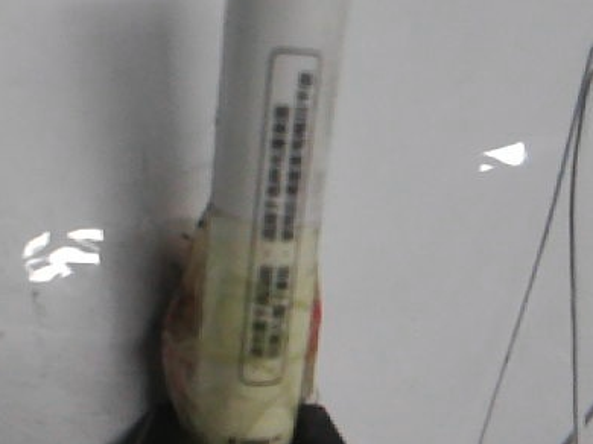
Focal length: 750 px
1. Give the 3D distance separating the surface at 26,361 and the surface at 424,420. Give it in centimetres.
Roughly 7.4 cm.
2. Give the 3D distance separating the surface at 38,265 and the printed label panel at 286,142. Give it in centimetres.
Roughly 4.3 cm.
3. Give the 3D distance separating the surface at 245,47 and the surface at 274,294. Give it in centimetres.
Roughly 2.7 cm.
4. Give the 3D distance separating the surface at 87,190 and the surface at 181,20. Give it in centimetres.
Roughly 2.8 cm.
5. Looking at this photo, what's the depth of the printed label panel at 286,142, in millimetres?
Looks like 79 mm.
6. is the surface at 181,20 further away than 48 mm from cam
Yes
